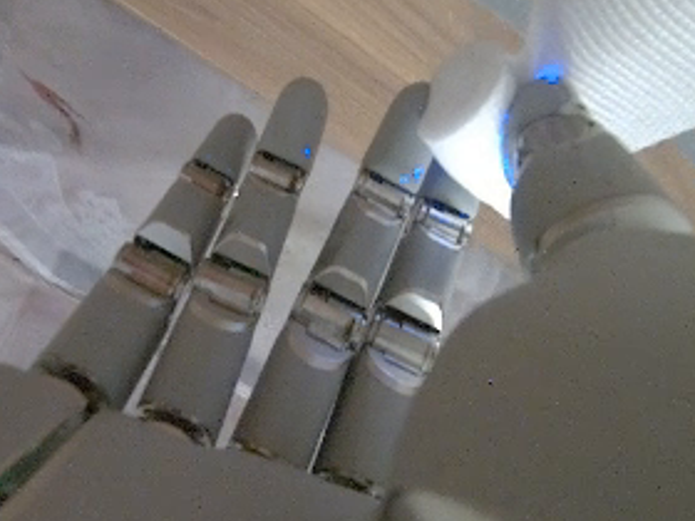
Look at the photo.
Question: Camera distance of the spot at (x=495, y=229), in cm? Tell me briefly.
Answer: Around 45.2 centimeters.

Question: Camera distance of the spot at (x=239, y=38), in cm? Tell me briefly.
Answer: Around 36.6 centimeters.

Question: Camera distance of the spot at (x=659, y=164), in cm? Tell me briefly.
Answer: Around 26.9 centimeters.

